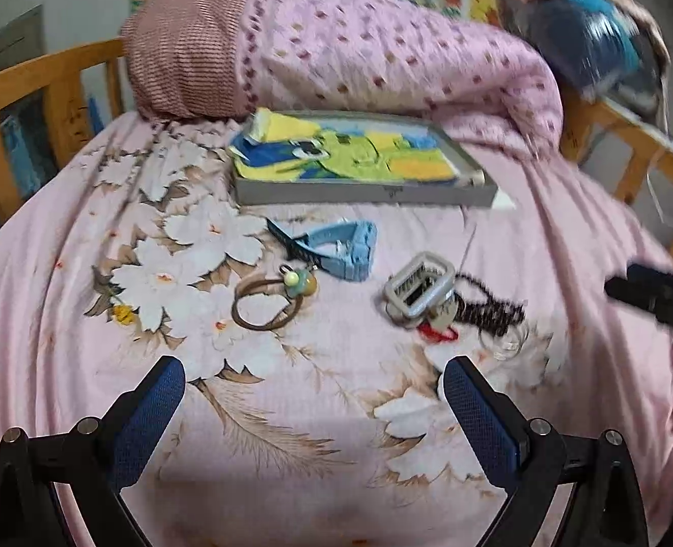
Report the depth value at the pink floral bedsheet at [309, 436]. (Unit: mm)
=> 168 mm.
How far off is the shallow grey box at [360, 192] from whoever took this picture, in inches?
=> 14 in.
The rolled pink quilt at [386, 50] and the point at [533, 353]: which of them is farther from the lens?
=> The rolled pink quilt at [386, 50].
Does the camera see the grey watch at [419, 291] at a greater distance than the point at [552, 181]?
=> Nope.
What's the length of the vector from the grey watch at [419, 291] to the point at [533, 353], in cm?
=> 12 cm.
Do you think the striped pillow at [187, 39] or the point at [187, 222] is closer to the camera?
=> The point at [187, 222].
